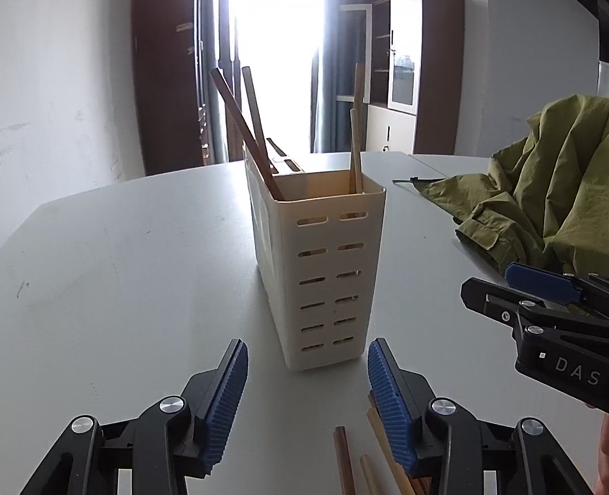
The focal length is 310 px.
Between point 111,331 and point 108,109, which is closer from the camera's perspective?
point 111,331

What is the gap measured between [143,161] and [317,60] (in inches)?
77.07

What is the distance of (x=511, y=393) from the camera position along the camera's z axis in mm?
228

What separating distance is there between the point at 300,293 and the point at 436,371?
0.518 feet

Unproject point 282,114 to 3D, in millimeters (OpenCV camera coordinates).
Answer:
(-232, -1422, 3150)

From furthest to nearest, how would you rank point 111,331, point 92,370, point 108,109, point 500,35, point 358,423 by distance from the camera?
point 500,35 > point 108,109 > point 111,331 > point 92,370 > point 358,423

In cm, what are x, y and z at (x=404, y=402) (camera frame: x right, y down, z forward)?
(2.8, 4.3, 7.6)

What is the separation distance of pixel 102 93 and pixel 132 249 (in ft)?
4.42

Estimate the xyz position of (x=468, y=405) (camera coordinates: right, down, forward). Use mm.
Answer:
(147, 138, 225)

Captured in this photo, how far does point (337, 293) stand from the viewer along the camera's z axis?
0.23 meters

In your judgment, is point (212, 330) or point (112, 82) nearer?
point (212, 330)

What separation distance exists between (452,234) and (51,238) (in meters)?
0.79

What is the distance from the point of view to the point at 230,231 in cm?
50.2

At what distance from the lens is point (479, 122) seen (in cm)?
194.8

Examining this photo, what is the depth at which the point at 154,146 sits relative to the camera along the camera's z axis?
1.99 meters

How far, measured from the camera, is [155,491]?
44mm

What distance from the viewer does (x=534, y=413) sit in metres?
0.20

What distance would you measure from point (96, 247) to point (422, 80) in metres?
2.28

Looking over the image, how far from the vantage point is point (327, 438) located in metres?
0.21

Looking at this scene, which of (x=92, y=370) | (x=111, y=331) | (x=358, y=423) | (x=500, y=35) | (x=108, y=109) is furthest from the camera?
(x=500, y=35)

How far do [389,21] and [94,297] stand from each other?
2.88 m

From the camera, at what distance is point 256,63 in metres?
2.81
